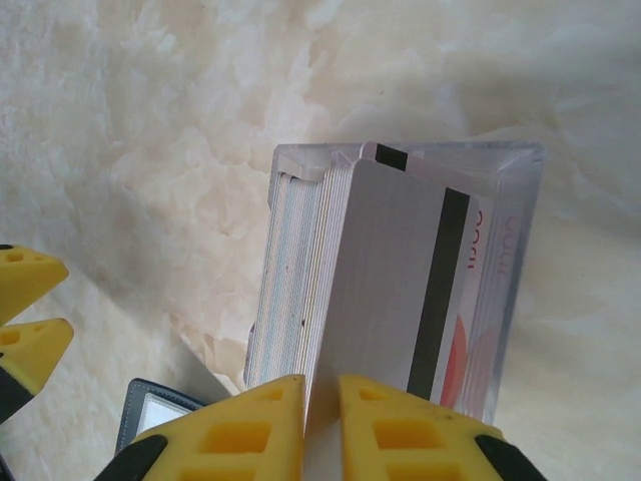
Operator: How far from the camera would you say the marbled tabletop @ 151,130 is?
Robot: Its depth is about 283 millimeters.
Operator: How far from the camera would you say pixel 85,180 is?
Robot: Its depth is about 334 millimeters.
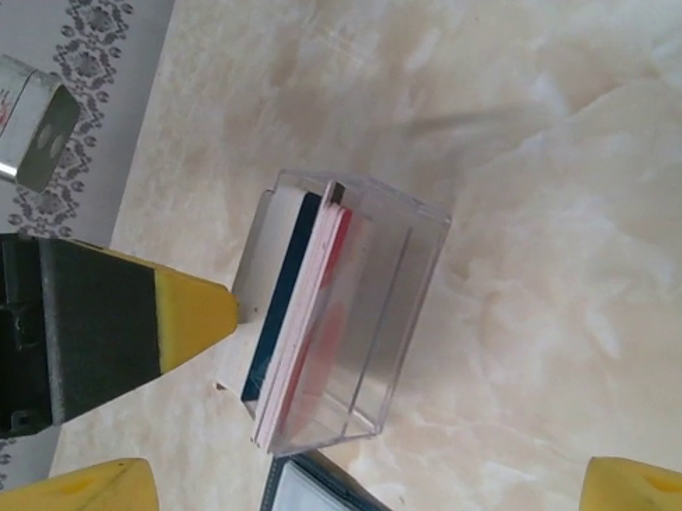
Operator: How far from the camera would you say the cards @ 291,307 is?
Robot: Its depth is about 186 millimeters.
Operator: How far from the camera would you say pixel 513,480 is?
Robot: Its depth is about 185 millimeters.
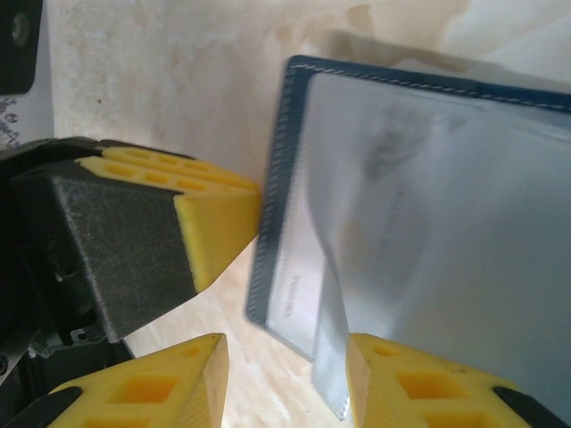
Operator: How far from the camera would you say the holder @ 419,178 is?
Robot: Its depth is about 92 millimeters.
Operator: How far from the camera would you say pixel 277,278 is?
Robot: Its depth is about 131 millimeters.
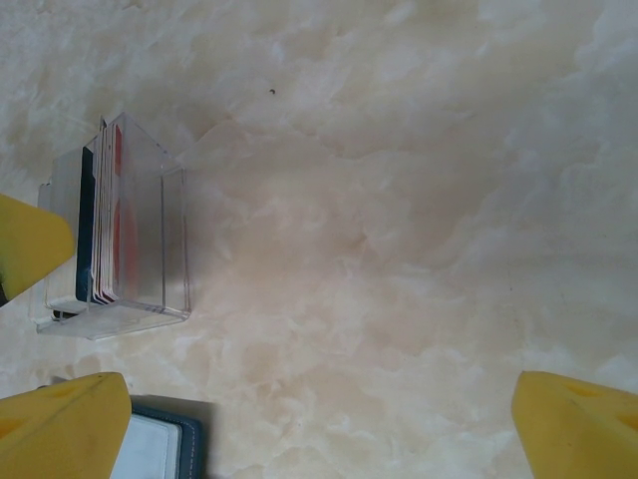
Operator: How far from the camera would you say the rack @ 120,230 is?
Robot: Its depth is about 189 millimeters.
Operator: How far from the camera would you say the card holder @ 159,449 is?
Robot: Its depth is about 215 millimeters.
